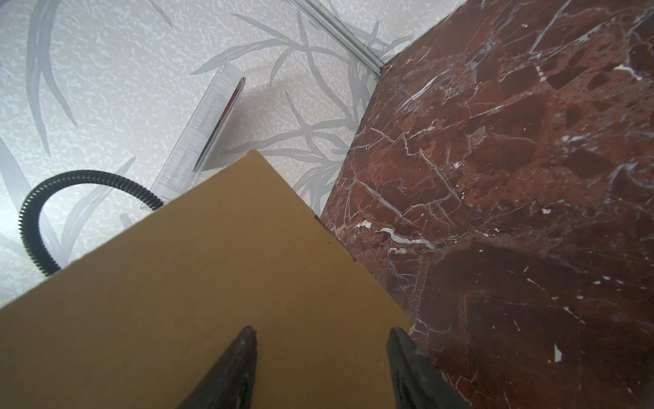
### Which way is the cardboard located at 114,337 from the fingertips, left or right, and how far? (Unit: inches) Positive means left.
+2.9

